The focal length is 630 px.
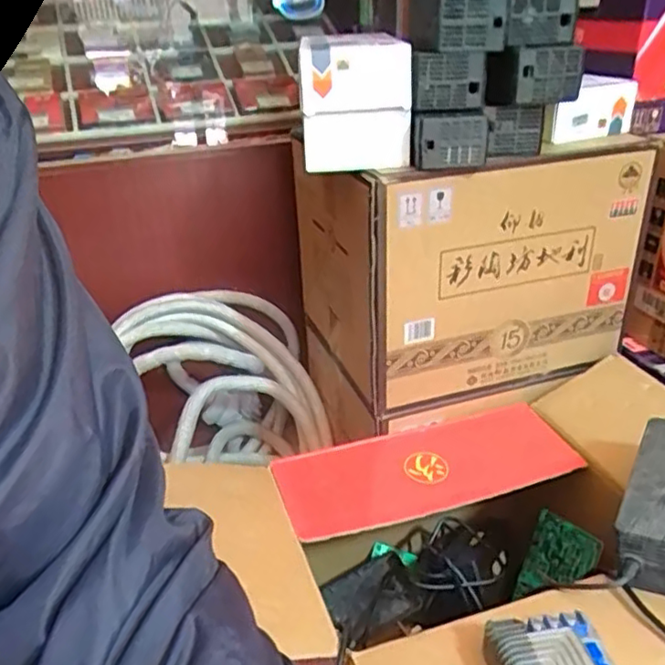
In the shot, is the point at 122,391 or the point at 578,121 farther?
the point at 578,121

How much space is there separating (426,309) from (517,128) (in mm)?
227

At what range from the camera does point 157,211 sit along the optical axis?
1.038 meters

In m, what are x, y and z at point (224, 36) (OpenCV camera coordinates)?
(-0.189, -0.518, 1.103)

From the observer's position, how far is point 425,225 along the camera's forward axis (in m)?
0.708

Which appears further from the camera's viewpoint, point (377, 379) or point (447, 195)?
point (377, 379)

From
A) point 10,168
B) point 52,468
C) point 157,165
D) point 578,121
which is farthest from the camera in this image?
point 157,165

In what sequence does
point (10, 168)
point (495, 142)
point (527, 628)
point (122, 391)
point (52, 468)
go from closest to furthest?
point (10, 168) → point (52, 468) → point (122, 391) → point (527, 628) → point (495, 142)

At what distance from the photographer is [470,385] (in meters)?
0.850

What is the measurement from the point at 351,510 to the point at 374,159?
392 mm

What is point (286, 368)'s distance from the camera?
42.65 inches

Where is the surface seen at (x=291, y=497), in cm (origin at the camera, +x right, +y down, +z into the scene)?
(-4.7, 19.2, 73.4)

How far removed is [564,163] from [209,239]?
1.910 feet

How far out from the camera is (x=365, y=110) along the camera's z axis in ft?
2.124

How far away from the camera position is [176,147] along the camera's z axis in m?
0.990

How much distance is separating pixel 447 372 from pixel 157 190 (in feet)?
1.826

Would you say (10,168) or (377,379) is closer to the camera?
(10,168)

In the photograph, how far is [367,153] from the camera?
0.669 meters

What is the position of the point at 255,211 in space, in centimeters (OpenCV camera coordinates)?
(-12.8, -20.1, 104.7)

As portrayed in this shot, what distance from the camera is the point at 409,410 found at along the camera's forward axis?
833mm

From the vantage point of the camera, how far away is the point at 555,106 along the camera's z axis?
66.7 centimetres

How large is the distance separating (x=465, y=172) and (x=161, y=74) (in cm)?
59.0

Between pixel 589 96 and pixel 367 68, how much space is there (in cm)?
26.3
